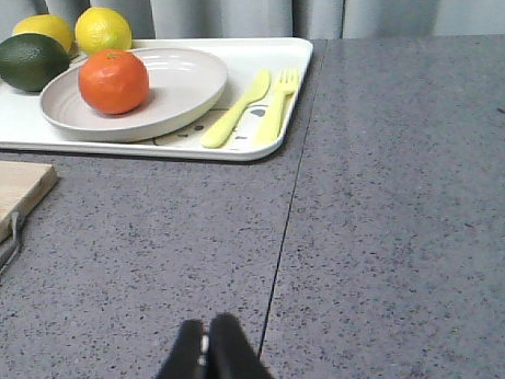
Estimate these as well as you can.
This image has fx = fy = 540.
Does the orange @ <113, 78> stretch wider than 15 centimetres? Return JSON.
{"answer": false}

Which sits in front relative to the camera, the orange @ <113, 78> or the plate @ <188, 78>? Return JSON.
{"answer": "orange"}

